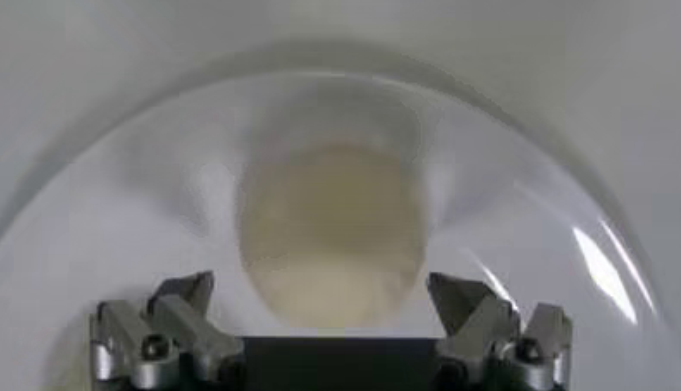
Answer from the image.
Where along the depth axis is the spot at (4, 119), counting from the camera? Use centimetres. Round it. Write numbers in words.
Twenty-five centimetres
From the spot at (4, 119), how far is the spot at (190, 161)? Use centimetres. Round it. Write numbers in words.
Nine centimetres
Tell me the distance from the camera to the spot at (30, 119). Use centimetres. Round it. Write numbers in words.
Twenty-five centimetres
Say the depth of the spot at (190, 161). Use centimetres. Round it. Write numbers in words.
Twenty-five centimetres
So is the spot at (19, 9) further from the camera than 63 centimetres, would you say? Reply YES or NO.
NO
